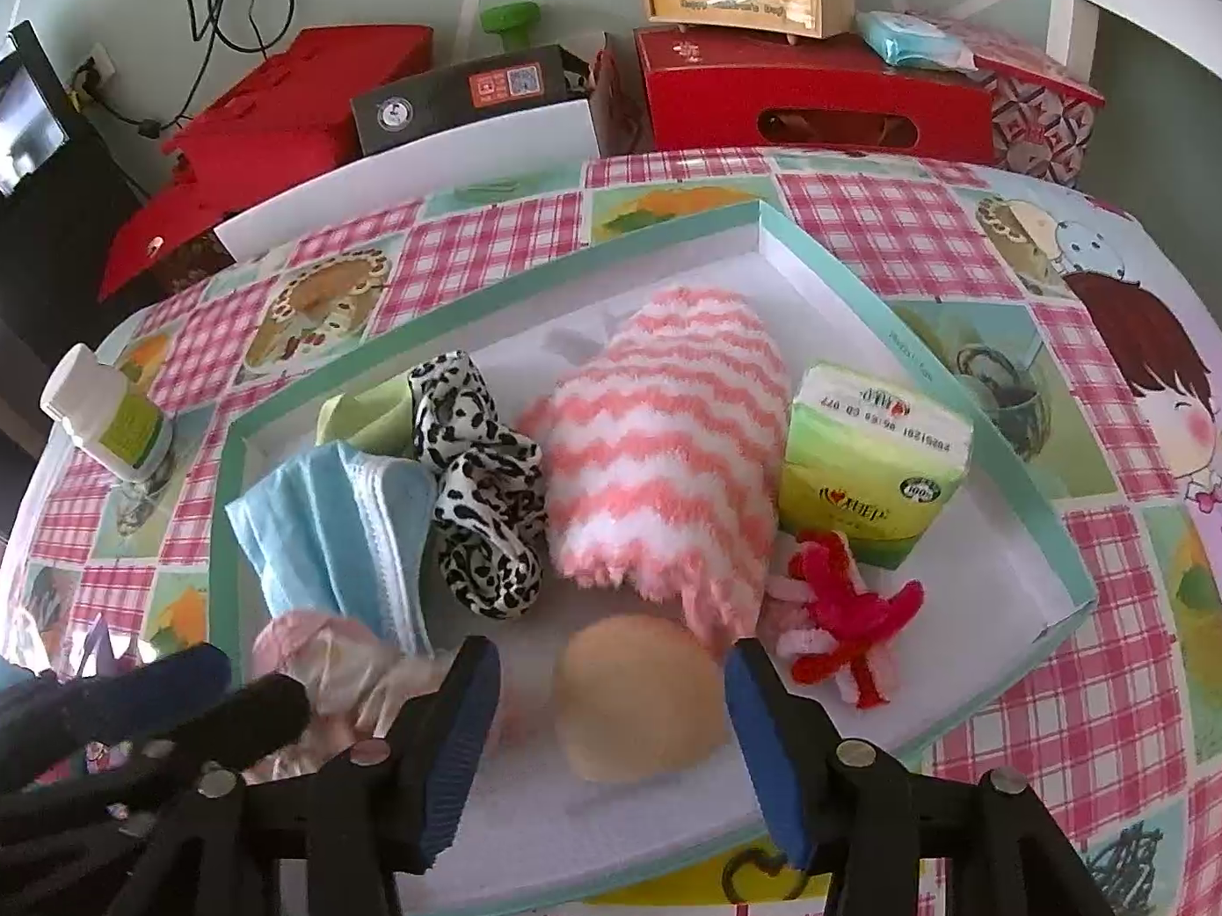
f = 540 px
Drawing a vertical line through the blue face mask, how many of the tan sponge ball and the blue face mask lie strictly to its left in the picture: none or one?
none
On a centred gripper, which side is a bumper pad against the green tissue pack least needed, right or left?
left
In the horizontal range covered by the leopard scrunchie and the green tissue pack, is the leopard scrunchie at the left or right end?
left
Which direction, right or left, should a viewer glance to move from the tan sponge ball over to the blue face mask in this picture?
left
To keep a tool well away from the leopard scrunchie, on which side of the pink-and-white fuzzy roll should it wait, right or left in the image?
right
